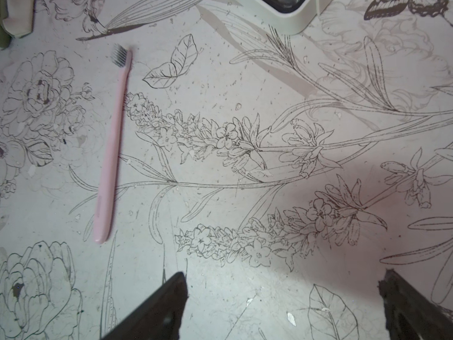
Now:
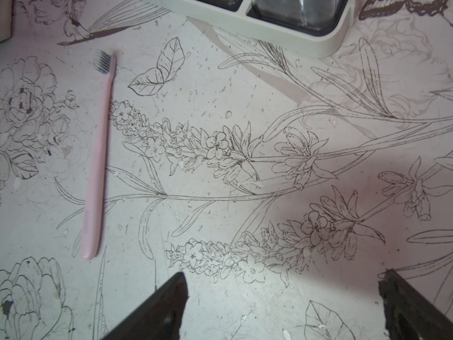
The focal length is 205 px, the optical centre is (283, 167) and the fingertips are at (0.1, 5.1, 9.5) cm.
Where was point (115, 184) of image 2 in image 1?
[127, 172]
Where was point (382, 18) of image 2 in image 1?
[386, 18]
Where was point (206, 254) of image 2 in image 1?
[214, 239]
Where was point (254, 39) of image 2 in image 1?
[264, 37]
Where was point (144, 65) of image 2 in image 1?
[158, 59]
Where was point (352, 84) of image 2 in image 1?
[357, 79]
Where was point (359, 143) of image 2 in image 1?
[363, 134]
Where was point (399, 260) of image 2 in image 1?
[401, 246]
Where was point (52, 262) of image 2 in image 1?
[63, 246]
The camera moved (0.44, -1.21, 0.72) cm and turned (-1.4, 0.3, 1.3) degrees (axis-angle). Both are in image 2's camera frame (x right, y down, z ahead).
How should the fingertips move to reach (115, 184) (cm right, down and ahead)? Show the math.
Match in image 1: (127, 172)
Lens distortion: small
Corrected for the turn = (127, 172) rotated by (1.4, -0.3, -1.3) degrees = (125, 171)
Parallax in y = 171 - 184 = -13 px
Pixels from centre = 171 - 167 = 4 px
Depth = (focal length * move down - pixels from centre * move ahead) / parallax = (205 * (-1.21) - 4 * 0.72) / (-13) = (-248.05 - 2.88) / (-13) = -250.93 / (-13) = 19.3 cm
Right of the camera = (x - centre x) * depth / focal length = (115 - 283) * 19.3 / 205 = -15.8 cm
Down from the camera = (y - centre y) * depth / focal length = (184 - 167) * 19.3 / 205 = 1.6 cm
From the fingertips = (right, down, depth) - fingertips = (-15.8, 1.6, 19.3) - (0.1, 5.1, 9.5) = (-15.9, -3.5, 9.8) cm
Between the fingers? no
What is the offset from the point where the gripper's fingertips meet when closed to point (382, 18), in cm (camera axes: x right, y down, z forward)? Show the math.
Match in image 1: (386, 18)
Lens distortion: small, but non-square pixels can throw off triangulation
Estimated depth ~ 15.7 cm
Right of the camera ~ 7.6 cm
Down from the camera ~ -10.7 cm
From the fingertips = (right, down, depth) - fingertips = (7.6, -10.7, 15.7) - (0.1, 5.1, 9.5) = (7.5, -15.8, 6.2) cm
Between the fingers? no
